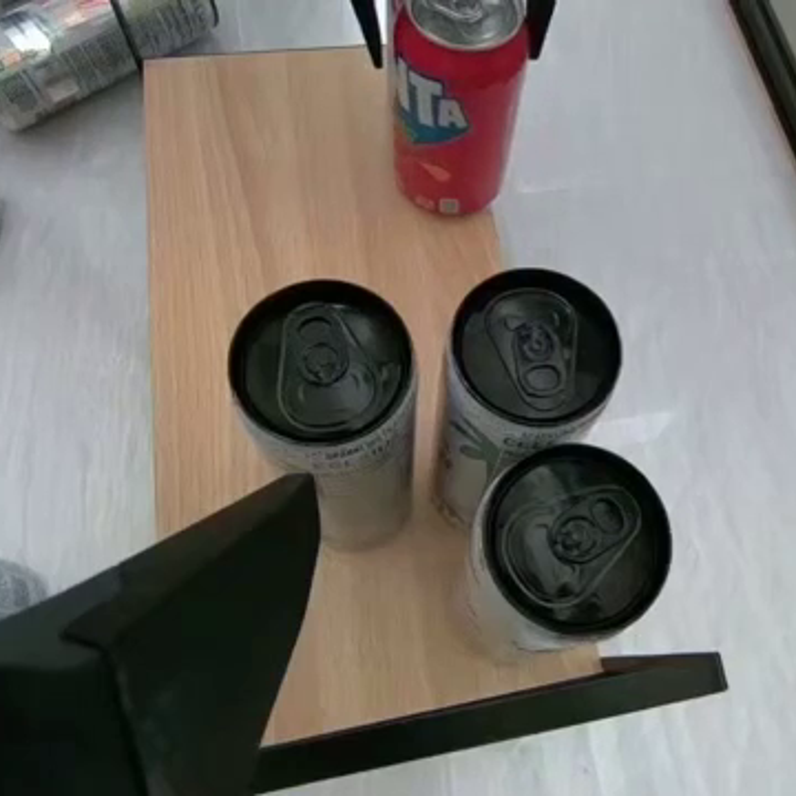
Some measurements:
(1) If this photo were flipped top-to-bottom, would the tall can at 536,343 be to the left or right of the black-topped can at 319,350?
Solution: right
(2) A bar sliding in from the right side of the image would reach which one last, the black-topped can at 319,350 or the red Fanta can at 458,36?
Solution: the black-topped can
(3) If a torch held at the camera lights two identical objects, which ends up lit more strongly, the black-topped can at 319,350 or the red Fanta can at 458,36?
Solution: the black-topped can
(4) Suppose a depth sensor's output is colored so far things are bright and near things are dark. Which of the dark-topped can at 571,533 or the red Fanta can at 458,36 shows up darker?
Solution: the dark-topped can
